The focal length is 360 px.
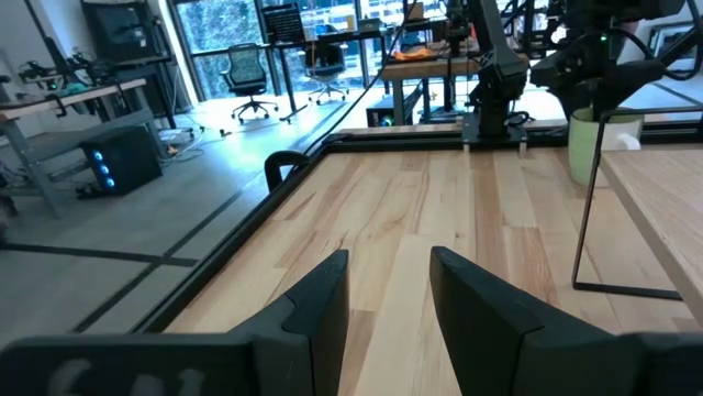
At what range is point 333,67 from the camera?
4888 mm

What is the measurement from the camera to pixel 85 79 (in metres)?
3.131

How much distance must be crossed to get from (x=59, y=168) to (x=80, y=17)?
169.4 cm

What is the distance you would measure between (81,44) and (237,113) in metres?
1.772

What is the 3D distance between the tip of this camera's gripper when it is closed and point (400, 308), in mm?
281

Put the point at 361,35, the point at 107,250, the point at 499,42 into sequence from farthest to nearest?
the point at 361,35, the point at 107,250, the point at 499,42

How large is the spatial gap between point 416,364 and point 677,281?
0.201 m

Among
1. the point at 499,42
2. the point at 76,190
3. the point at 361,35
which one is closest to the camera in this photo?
the point at 499,42

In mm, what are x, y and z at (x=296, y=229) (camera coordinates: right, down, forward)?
(-90, 42, 544)

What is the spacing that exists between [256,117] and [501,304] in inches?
204.14

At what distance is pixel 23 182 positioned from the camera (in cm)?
287.9

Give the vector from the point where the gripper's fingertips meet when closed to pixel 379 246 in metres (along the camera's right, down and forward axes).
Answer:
(0.022, 0.041, 0.365)

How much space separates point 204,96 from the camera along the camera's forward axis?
5.370 metres

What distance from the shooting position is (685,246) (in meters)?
0.184

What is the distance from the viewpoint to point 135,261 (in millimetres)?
2069

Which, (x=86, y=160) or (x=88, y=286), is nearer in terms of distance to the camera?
(x=88, y=286)

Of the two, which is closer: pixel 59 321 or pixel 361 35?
pixel 59 321

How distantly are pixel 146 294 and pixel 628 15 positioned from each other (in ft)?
6.726

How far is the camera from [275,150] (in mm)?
3594

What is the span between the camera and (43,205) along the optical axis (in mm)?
3023

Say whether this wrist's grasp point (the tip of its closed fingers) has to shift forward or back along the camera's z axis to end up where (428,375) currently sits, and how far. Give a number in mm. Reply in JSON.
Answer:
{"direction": "forward", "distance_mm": 190}

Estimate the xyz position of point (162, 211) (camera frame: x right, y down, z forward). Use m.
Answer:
(-1.442, 0.075, 2.641)

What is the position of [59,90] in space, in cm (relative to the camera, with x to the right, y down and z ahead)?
(-235.1, -88.2, 280.0)

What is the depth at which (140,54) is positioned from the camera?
12.366ft

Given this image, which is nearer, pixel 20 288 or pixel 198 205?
pixel 20 288

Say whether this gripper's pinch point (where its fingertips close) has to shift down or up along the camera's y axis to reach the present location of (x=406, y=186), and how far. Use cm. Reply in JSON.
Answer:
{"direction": "up", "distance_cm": 4.6}
